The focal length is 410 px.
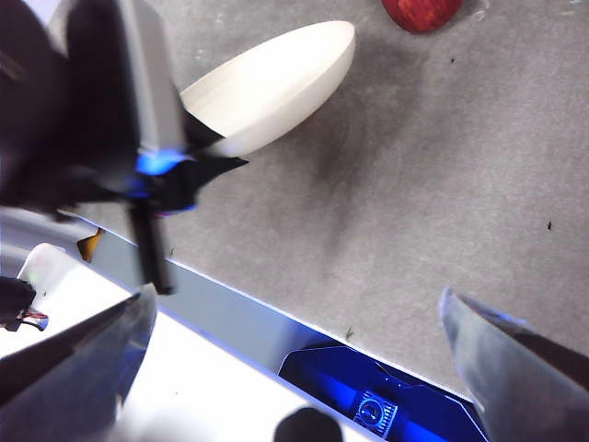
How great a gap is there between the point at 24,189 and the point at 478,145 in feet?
0.98

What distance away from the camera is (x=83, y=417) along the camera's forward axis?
93 millimetres

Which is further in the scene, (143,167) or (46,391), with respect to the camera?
(143,167)

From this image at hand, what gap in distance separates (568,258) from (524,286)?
0.03 m

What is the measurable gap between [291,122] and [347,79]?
164 mm

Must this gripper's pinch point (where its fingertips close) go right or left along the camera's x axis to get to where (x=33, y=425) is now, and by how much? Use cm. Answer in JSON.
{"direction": "left", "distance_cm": 5.0}

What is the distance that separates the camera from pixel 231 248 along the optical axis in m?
0.41

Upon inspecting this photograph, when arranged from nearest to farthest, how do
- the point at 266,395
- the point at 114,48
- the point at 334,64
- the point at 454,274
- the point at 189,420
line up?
the point at 114,48 → the point at 334,64 → the point at 454,274 → the point at 266,395 → the point at 189,420

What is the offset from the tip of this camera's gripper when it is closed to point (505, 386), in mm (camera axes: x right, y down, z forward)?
(49, 14, -33)

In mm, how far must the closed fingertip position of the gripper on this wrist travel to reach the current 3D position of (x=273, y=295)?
238

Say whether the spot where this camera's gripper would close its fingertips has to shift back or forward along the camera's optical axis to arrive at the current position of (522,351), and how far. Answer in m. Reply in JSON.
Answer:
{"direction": "back", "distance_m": 0.039}

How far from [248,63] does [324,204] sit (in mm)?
165

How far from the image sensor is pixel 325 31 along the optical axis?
1.158ft

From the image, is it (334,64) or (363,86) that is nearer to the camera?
(334,64)

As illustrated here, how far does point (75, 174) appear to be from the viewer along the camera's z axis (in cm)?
18.9

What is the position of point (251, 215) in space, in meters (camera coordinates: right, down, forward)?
(-0.049, -0.004, 0.406)

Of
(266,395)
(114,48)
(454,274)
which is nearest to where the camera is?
(114,48)

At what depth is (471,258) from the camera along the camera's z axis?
11.82 inches

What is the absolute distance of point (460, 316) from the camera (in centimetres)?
12.0

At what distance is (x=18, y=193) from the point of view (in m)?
0.19

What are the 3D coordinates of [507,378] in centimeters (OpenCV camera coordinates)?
(4.9, 3.8, 10.0)

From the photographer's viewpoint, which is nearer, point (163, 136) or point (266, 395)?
point (163, 136)

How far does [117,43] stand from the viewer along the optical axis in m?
0.18

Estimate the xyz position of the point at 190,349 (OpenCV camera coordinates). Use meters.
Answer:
(-0.104, 0.121, 0.388)

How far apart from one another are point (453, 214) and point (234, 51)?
0.33 metres

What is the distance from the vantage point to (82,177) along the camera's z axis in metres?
0.19

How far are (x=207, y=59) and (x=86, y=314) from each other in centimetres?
33.3
